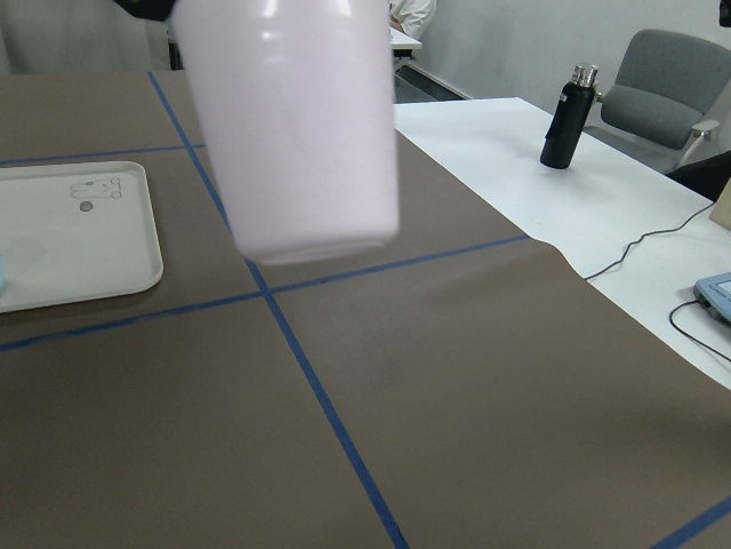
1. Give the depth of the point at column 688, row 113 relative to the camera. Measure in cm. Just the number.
222.8
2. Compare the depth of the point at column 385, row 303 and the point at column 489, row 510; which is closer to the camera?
point at column 489, row 510
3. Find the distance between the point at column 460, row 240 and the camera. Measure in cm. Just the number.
74.3
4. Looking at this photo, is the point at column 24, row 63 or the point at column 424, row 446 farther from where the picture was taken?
point at column 24, row 63
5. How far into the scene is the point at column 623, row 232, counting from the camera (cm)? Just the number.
104.3
